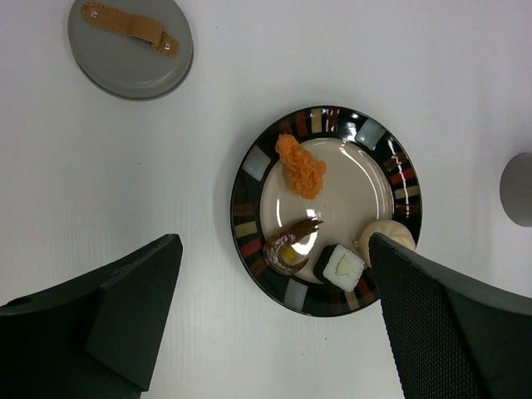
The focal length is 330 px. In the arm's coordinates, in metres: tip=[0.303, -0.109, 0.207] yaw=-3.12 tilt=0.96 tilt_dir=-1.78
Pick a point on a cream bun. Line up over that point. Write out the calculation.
Cream bun: pixel (391, 229)
Where the gripper would land: (217, 228)
Offset right in the picture ≈ 0.179 m
Offset up in the picture ≈ -0.003 m
Picture right, in the arm's axes = (cos(yaw), sin(yaw)) = (cos(-3.12), sin(-3.12)) = (-1.000, -0.022)
Picture up, in the arm's axes = (-sin(yaw), cos(yaw)) = (0.022, -1.000)
Move = offset right × picture right + offset up × picture up = 0.179 × (-1.000, -0.022) + (-0.003) × (0.022, -1.000) = (-0.179, -0.001) m
New position = tip + move = (0.303, -0.109) + (-0.179, -0.001) = (0.124, -0.110) m
Length of the move = √((-0.179)² + (-0.001)²) = 0.179 m
Lined up before the move (within 0.02 m)? 0.179 ≥ 0.02, so no
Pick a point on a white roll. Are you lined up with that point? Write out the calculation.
White roll: pixel (343, 266)
Where the gripper would land: (217, 228)
Offset right in the picture ≈ 0.125 m
Offset up in the picture ≈ -0.040 m
Picture right, in the arm's axes = (cos(yaw), sin(yaw)) = (cos(-3.12), sin(-3.12)) = (-1.000, -0.022)
Picture up, in the arm's axes = (-sin(yaw), cos(yaw)) = (0.022, -1.000)
Move = offset right × picture right + offset up × picture up = 0.125 × (-1.000, -0.022) + (-0.040) × (0.022, -1.000) = (-0.126, 0.037) m
New position = tip + move = (0.303, -0.109) + (-0.126, 0.037) = (0.177, -0.072) m
Length of the move = √((-0.126)² + 0.037²) = 0.131 m
Lined up (within 0.02 m)? 0.131 ≥ 0.02, so no
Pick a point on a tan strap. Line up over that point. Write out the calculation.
Tan strap: pixel (129, 25)
Where the gripper would land: (217, 228)
Offset right in the picture ≈ -0.084 m
Offset up in the picture ≈ 0.181 m
Picture right, in the arm's axes = (cos(yaw), sin(yaw)) = (cos(-3.12), sin(-3.12)) = (-1.000, -0.022)
Picture up, in the arm's axes = (-sin(yaw), cos(yaw)) = (0.022, -1.000)
Move = offset right × picture right + offset up × picture up = -0.084 × (-1.000, -0.022) + 0.181 × (0.022, -1.000) = (0.088, -0.179) m
New position = tip + move = (0.303, -0.109) + (0.088, -0.179) = (0.391, -0.288) m
Length of the move = √(0.088² + (-0.179)²) = 0.199 m
Lined up before the move (within 0.02 m)? 0.199 ≥ 0.02, so no
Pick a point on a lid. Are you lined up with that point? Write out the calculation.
Lid: pixel (125, 66)
Where the gripper would land: (217, 228)
Offset right in the picture ≈ -0.088 m
Offset up in the picture ≈ 0.147 m
Picture right, in the arm's axes = (cos(yaw), sin(yaw)) = (cos(-3.12), sin(-3.12)) = (-1.000, -0.022)
Picture up, in the arm's axes = (-sin(yaw), cos(yaw)) = (0.022, -1.000)
Move = offset right × picture right + offset up × picture up = -0.088 × (-1.000, -0.022) + 0.147 × (0.022, -1.000) = (0.091, -0.145) m
New position = tip + move = (0.303, -0.109) + (0.091, -0.145) = (0.394, -0.254) m
Length of the move = √(0.091² + (-0.145)²) = 0.171 m
Lined up (within 0.02 m)? 0.171 ≥ 0.02, so no
